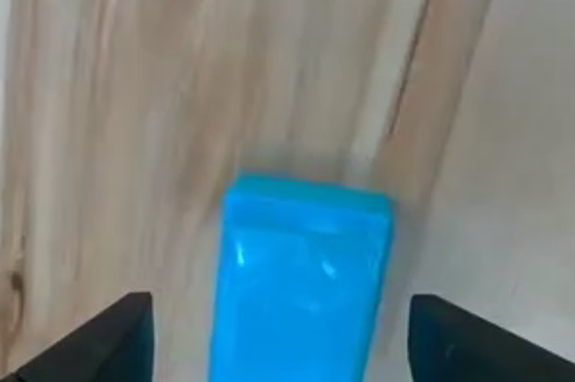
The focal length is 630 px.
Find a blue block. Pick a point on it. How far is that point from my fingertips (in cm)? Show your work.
Where the fingertips would meet: pixel (274, 327), depth ≈ 11.0 cm
Blue block: pixel (305, 230), depth ≈ 13.9 cm
Forward = object depth - fingertip depth = 13.9 - 11.0 = 2.9 cm
Right of the fingertips ≈ 0.9 cm
Down from the fingertips ≈ -1.6 cm
Distance = sqrt(forward^2 + right^2 + down^2) = sqrt(2.9^2 + 0.9^2 + (-1.6)^2) = 3.4 cm
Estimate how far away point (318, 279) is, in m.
0.141
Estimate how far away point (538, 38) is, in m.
0.127
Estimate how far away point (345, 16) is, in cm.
13.4
